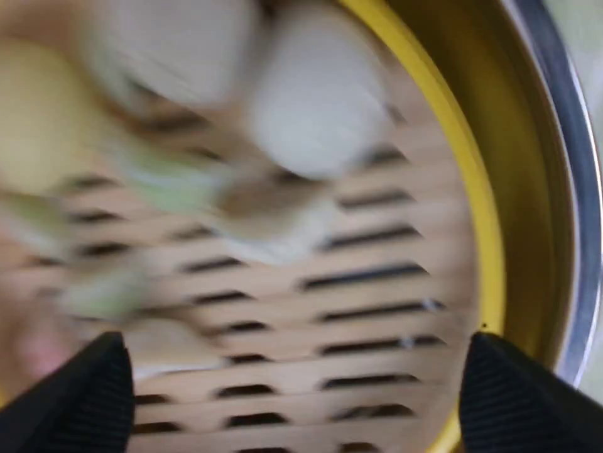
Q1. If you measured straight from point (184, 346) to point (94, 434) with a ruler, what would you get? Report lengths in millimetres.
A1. 156

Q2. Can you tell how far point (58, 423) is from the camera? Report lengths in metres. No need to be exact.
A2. 0.08

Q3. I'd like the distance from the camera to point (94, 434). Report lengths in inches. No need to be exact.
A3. 4

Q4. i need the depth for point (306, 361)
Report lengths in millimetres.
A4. 247

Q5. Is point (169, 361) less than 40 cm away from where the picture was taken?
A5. Yes

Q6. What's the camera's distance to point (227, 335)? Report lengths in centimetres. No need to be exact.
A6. 25

